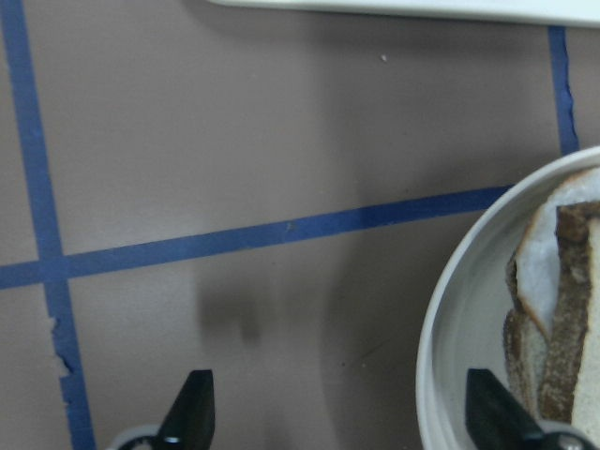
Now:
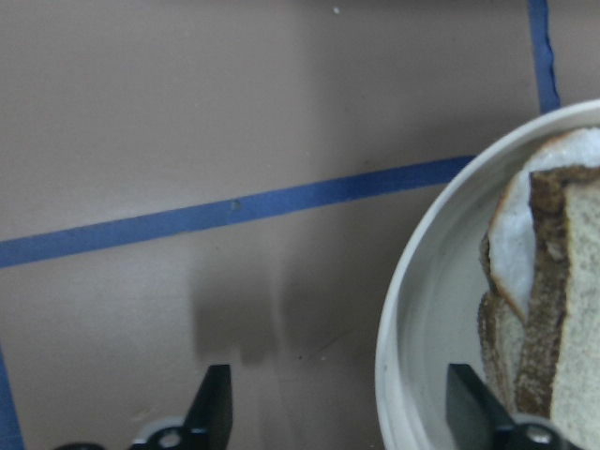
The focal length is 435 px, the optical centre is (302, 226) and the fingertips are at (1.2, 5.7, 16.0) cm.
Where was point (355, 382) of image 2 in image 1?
[392, 388]
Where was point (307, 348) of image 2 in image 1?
[349, 355]
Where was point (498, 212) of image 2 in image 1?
[525, 239]
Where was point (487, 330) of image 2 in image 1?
[512, 344]
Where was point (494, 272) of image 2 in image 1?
[520, 292]
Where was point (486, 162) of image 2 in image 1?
[516, 195]
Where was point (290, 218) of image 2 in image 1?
[338, 239]
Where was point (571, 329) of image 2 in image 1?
[591, 343]
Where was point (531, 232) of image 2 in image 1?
[555, 258]
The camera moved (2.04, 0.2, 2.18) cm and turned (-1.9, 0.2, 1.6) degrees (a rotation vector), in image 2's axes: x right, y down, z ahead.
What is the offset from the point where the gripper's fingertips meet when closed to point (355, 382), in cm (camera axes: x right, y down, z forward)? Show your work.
In image 1: (392, 388)
Lens distortion: small
With the camera's turn undone = (392, 388) rotated by (1.9, -0.2, -1.6) degrees = (394, 369)
Shift in x = 394 - 355 = 39 px
Pixels from centre = 394 - 302 = 92 px
Depth = (focal length * move right - pixels from centre * move ahead) / shift = (435 * 2.04 - 92 * 2.18) / 39 = (887.4 - 200.56) / 39 = 686.84 / 39 = 17.6 cm
Right of the camera = (x - centre x) * depth / focal length = (355 - 302) * 17.6 / 435 = 2.1 cm
Down from the camera = (y - centre y) * depth / focal length = (382 - 226) * 17.6 / 435 = 6.3 cm
Offset = (right, down, depth) - fingertips = (2.1, 6.3, 17.6) - (1.2, 5.7, 16.0) = (0.9, 0.6, 1.6) cm
If I closed now, would that point be between the fingertips? no
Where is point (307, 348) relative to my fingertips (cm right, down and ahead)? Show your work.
In image 1: (349, 355)
Lens distortion: small
With the camera's turn undone = (349, 355) rotated by (1.9, -0.2, -1.6) degrees = (350, 338)
Shift in x = 350 - 307 = 43 px
Pixels from centre = 350 - 302 = 48 px
Depth = (focal length * move right - pixels from centre * move ahead) / shift = (435 * 2.04 - 48 * 2.18) / 43 = (887.4 - 104.64) / 43 = 782.76 / 43 = 18.2 cm
Right of the camera = (x - centre x) * depth / focal length = (307 - 302) * 18.2 / 435 = 0.2 cm
Down from the camera = (y - centre y) * depth / focal length = (348 - 226) * 18.2 / 435 = 5.1 cm
Offset = (right, down, depth) - fingertips = (0.2, 5.1, 18.2) - (1.2, 5.7, 16.0) = (-1.0, -0.6, 2.2) cm
If I closed now, would that point be between the fingertips? no
